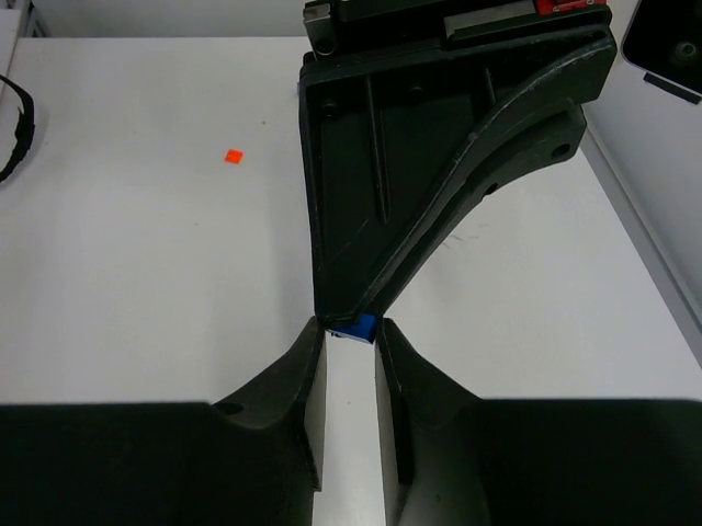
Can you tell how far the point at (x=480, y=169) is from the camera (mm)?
approx. 157 mm

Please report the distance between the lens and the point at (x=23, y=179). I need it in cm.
approx. 44.0 cm

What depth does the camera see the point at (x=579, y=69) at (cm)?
approx. 13.4 cm

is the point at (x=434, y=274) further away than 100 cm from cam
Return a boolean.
false

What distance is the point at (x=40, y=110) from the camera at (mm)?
approx. 486 mm

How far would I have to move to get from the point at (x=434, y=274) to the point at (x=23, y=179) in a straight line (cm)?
approx. 43.5 cm

